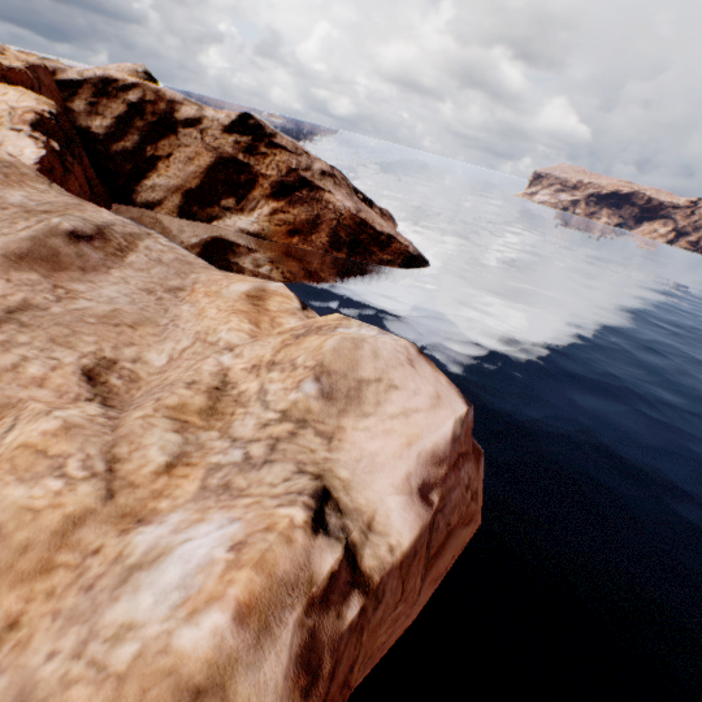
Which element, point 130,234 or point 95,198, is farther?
point 95,198

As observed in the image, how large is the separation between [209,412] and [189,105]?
131 ft

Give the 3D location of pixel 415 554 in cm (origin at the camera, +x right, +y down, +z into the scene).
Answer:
(77, 244, 521)

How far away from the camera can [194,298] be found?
927 cm

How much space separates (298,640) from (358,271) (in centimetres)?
3341

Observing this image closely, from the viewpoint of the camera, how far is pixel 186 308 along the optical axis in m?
8.97

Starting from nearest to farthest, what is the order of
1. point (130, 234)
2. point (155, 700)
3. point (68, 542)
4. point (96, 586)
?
point (155, 700) → point (96, 586) → point (68, 542) → point (130, 234)

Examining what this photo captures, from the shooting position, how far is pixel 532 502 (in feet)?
54.5

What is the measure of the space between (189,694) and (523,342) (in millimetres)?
30830

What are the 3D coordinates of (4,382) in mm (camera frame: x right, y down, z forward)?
(-5450, 484, 6504)

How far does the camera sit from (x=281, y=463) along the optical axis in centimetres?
537

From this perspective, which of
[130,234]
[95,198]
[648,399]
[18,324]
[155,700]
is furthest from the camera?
[95,198]

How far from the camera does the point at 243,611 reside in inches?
138

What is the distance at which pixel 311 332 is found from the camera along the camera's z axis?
8005 mm

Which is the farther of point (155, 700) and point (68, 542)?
point (68, 542)

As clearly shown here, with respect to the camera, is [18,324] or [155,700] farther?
[18,324]

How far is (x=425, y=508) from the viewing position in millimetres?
5621

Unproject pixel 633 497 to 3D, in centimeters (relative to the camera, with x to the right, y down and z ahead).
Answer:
(1208, 620, 1840)

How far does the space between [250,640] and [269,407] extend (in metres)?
3.33

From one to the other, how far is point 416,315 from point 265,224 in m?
16.6

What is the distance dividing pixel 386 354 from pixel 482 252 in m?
51.8

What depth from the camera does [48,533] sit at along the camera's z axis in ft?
14.6

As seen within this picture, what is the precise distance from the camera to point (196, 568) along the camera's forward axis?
3.84 meters
